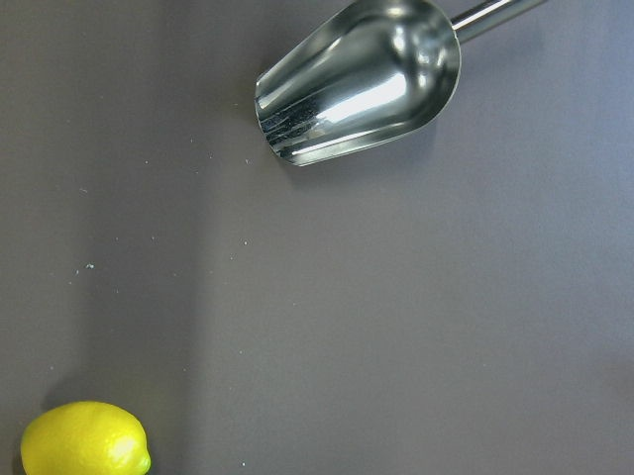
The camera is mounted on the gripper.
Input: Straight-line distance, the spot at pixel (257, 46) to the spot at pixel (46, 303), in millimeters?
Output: 253 millimeters.
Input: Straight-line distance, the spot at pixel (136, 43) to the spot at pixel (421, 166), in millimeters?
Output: 233 millimeters.
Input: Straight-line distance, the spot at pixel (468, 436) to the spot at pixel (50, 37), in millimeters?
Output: 450 millimeters.
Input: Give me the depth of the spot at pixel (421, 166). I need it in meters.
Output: 0.358 meters.
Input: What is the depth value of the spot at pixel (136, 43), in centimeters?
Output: 33.7 centimeters.
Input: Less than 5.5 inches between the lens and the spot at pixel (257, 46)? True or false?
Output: False.
